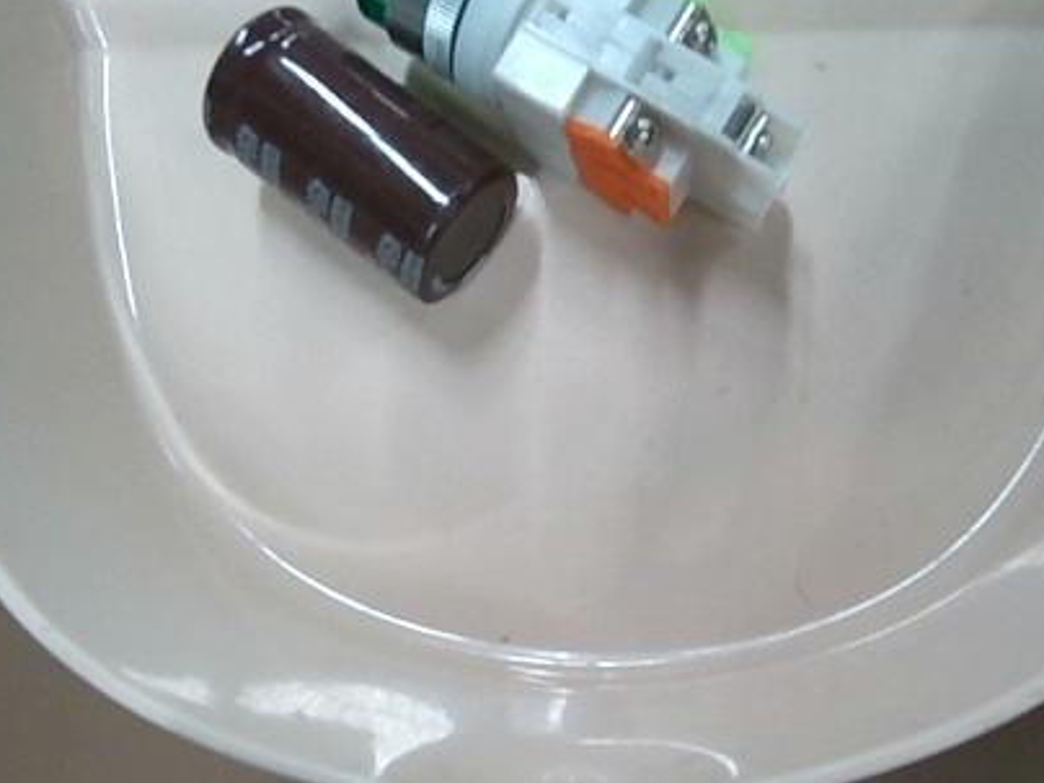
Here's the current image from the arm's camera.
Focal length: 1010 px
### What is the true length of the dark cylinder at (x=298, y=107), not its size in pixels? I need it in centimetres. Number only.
6.4

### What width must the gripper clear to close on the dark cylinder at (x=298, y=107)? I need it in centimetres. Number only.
3.0

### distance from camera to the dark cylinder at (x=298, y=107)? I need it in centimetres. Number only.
19.4

